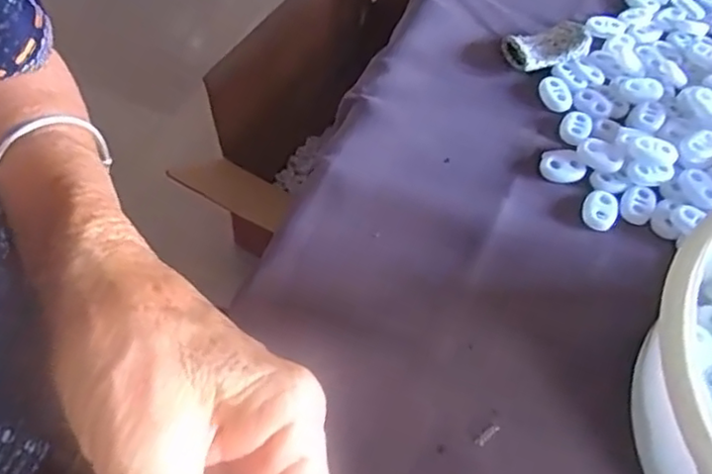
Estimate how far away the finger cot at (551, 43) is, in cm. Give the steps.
Opposite edges: (504, 58), (592, 37)
Actual size ~ 5.1 cm
Size in pixels = sqrt((592 - 504)**2 + (58 - 37)**2) = 90 px
Focal length ~ 640 px
Depth = focal length * actual size / size in pixels = 640 * 5.1 / 90 = 36.3 cm
